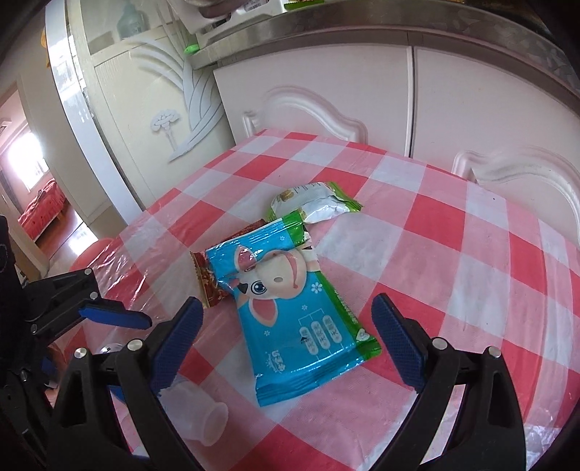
Tell me the distance between the surface at 249,401 and the surface at 456,343. (Unit: metres) Number only. -> 0.134
Tell me the distance between the surface at 409,107 and the surface at 233,55. (Unit: metres) Number only. -> 0.312
Tell me the distance between the surface at 204,401 and the surface at 382,229. (Unit: metres) Number only. -> 0.185
